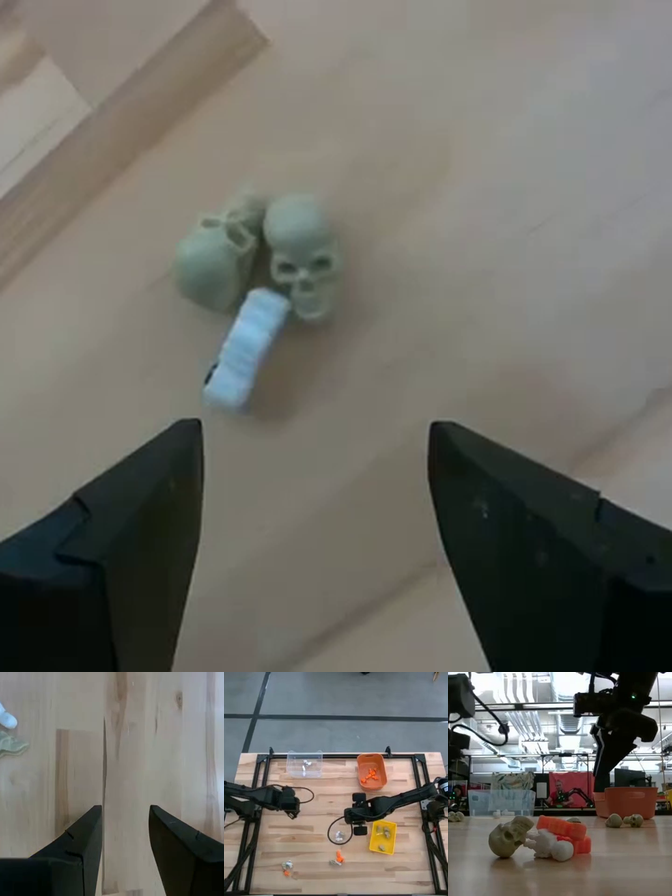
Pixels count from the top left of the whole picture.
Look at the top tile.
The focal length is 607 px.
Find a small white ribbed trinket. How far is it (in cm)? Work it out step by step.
Location: (249, 350)
Edges: (218, 407), (273, 290)
Size in the image = √((273 - 218)² + (407 - 290)²) = 129 px
True size ≈ 3.6 cm
Distance = focal length × true size / size in the image = 607 × 3.6 / 129 = 16.9 cm
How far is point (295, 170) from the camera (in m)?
0.17
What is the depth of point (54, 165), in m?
0.19
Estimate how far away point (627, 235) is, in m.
0.16
